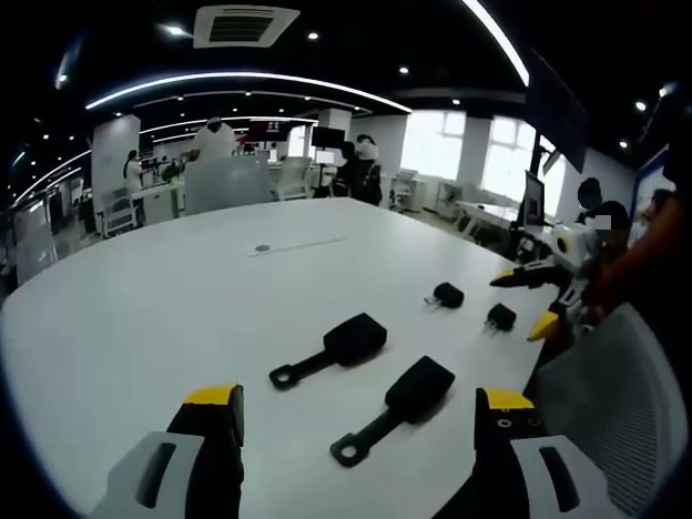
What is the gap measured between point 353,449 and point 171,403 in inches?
8.31

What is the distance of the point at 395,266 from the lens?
543mm

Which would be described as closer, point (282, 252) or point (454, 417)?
point (454, 417)

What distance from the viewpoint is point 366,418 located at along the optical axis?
20.5cm

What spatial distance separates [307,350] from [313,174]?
391.3cm

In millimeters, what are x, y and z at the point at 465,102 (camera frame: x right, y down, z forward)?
(2080, -2881, 3150)

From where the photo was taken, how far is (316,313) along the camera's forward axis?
365mm

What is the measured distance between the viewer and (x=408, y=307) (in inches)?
15.67

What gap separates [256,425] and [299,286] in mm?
275

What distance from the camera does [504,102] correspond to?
2.603 m

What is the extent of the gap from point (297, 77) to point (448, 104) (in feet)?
9.317

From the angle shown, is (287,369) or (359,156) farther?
(359,156)

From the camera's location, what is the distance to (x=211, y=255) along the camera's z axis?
53.0 centimetres

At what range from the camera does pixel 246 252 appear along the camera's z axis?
560 mm

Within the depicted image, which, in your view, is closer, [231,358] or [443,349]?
[231,358]

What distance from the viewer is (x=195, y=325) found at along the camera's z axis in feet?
0.995

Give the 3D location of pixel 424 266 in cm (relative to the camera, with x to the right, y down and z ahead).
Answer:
(19.3, 1.7, 56.1)

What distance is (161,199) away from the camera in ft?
7.095

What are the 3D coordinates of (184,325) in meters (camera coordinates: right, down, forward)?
(-0.256, 0.098, 0.298)

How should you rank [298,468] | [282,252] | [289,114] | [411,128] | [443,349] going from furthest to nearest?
[289,114]
[411,128]
[282,252]
[443,349]
[298,468]

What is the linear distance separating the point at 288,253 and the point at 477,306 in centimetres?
44.3

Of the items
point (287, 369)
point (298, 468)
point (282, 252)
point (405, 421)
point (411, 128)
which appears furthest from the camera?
point (411, 128)

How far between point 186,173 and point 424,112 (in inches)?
184.85
